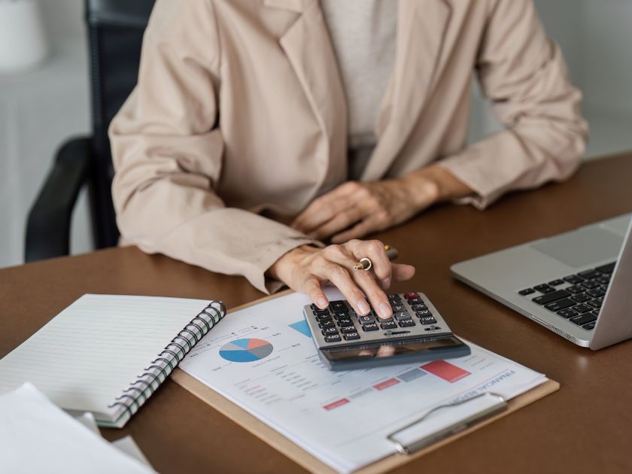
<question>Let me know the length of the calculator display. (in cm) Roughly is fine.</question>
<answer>13cm</answer>
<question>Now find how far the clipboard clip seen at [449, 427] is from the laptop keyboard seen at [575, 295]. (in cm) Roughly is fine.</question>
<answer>30cm</answer>
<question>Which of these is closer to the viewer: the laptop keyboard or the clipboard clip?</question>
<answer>The clipboard clip</answer>
